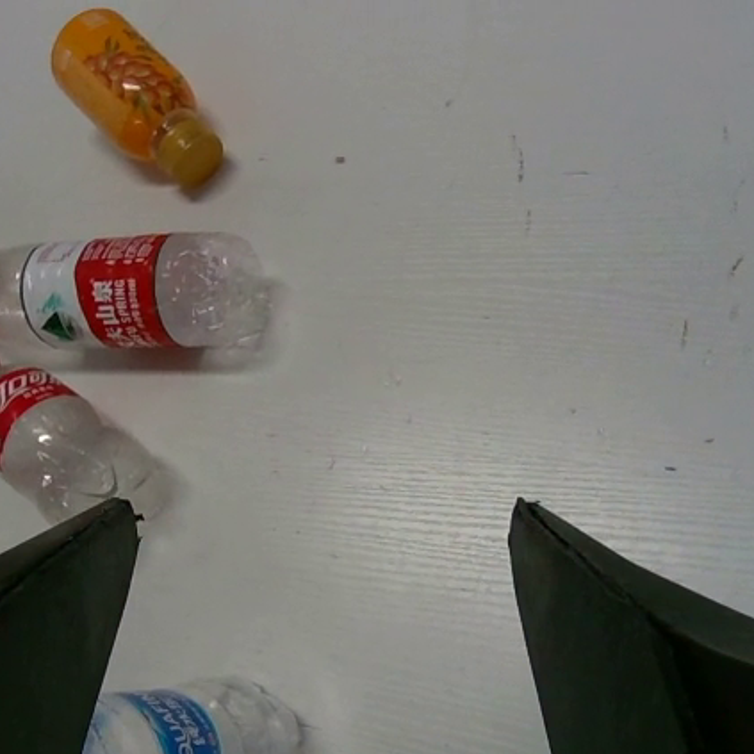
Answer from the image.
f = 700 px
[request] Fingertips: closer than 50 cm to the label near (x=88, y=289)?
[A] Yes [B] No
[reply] A
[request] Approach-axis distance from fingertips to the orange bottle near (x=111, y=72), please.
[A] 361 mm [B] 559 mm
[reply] A
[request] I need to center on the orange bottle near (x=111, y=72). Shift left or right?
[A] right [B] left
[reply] B
